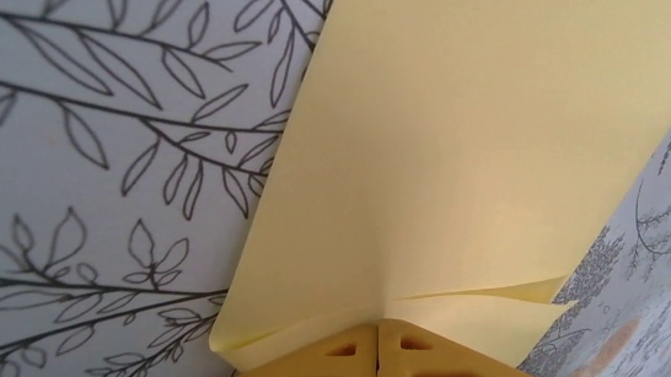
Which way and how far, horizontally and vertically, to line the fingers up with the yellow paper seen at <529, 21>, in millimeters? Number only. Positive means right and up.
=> [23, 60]
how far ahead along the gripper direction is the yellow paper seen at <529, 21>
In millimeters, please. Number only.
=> 8
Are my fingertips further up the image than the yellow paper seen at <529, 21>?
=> no
